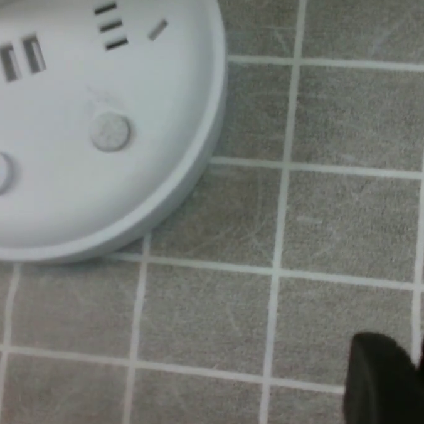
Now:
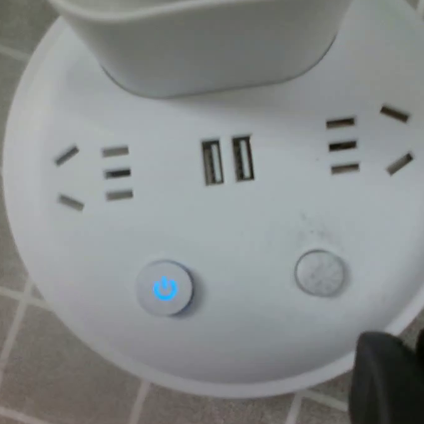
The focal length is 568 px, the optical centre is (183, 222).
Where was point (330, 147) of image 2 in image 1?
[101, 29]
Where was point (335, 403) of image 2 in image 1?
[175, 260]
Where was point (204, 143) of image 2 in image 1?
[1, 49]
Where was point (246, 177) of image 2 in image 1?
[40, 69]
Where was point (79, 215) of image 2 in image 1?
out of view
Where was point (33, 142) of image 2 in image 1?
out of view
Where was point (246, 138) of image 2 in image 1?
[34, 38]
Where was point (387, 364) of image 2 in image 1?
on the gripper
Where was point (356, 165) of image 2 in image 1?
[125, 40]
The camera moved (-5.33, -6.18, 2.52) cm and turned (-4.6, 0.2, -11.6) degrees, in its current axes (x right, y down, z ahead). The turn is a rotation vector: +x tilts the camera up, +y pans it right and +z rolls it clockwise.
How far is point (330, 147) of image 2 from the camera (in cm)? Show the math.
In image 1: (101, 29)
Lens distortion: small
Without the rotation = (101, 29) rotated by (4.6, -0.2, 11.6) degrees = (143, -37)
Shift in x = 143 - 330 = -187 px
Pixels from centre = 143 - 183 = -40 px
Depth = (focal length × move right - pixels from centre × move ahead) / shift = (568 × (-5.33) - (-40) × 2.52) / (-187) = (-3027.44 - (-100.8)) / (-187) = -2926.64 / (-187) = 15.7 cm
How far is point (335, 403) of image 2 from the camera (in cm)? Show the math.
In image 1: (175, 260)
Lens distortion: small
Without the rotation = (175, 260) rotated by (4.6, -0.2, 11.6) degrees = (170, 212)
Shift in y = 212 - 403 = -191 px
Pixels from centre = 212 - 222 = -10 px
Depth = (focal length × move down - pixels from centre × move ahead) / shift = (568 × (-6.18) - (-10) × 2.52) / (-191) = (-3510.24 - (-25.2)) / (-191) = -3485.04 / (-191) = 18.2 cm
